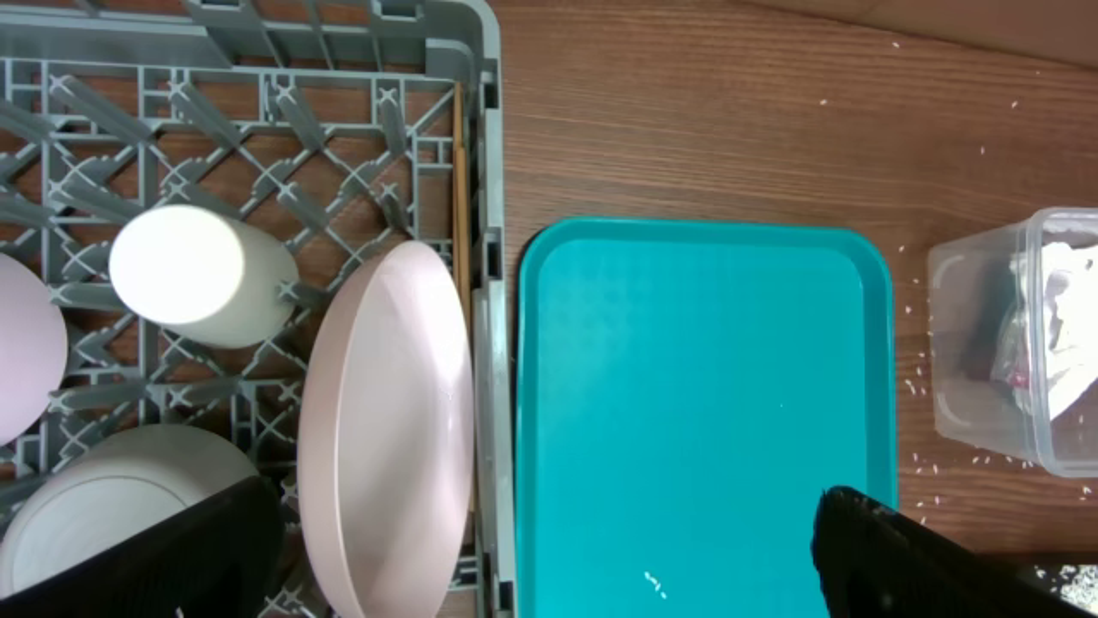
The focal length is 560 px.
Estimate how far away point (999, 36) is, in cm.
47.9
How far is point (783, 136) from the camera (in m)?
0.456
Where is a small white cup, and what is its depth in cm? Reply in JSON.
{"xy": [199, 268], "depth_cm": 25.8}
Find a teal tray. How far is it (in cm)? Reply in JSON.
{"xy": [707, 366], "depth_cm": 42.8}
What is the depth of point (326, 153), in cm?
36.6
